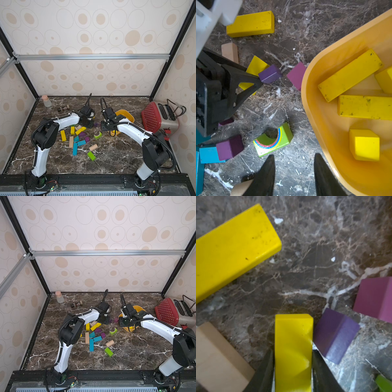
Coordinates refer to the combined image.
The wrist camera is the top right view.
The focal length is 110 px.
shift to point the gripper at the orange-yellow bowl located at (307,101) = 1 inch to the right / 1 inch up
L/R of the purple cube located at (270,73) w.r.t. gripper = left
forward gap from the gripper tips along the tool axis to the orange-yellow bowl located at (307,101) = 2 inches
